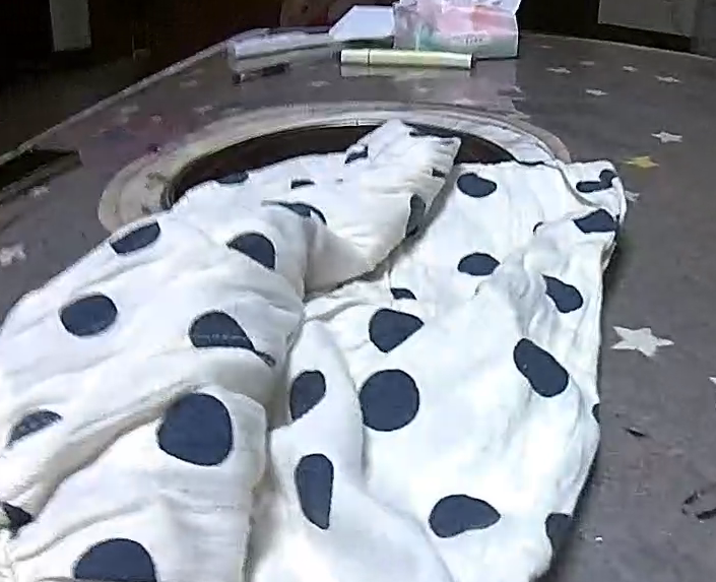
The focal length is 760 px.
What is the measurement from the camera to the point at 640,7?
4325 millimetres

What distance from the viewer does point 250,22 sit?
4040 mm

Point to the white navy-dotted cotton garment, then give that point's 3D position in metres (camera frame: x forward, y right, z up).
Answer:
[319, 411], at (0.221, -0.012, -0.035)

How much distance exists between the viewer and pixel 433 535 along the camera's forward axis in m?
0.19

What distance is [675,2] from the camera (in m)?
4.22

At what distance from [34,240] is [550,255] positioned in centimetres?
31.5

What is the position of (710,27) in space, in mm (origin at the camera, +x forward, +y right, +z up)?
(4105, 2032, 1729)

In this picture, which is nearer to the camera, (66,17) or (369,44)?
(369,44)

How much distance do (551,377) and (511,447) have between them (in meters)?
0.03

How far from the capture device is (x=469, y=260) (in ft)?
1.10

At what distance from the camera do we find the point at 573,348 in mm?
273

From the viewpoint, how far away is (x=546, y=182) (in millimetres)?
389

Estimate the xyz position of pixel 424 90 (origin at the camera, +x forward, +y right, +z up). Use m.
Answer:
(0.689, 0.055, 0.188)

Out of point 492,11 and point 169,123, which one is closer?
point 169,123

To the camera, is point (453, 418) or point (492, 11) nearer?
point (453, 418)

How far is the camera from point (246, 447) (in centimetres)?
19.7

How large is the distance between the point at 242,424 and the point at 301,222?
0.11 m

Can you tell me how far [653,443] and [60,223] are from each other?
15.12 inches
